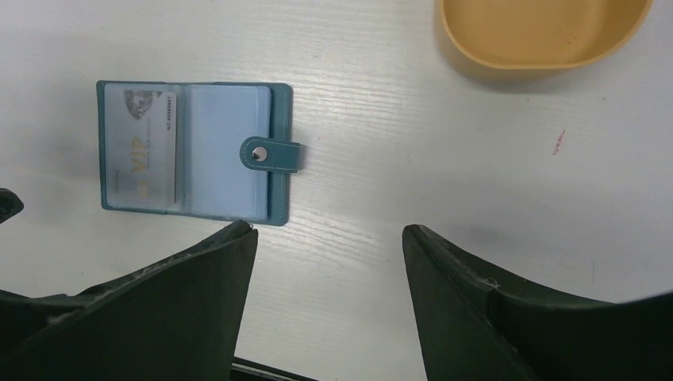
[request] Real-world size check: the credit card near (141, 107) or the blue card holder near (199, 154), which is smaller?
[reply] The credit card.
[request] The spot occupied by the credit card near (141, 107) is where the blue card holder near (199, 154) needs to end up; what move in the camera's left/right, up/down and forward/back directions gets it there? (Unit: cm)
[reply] Left 4.6 centimetres, then up 3.6 centimetres, then forward 0.3 centimetres.
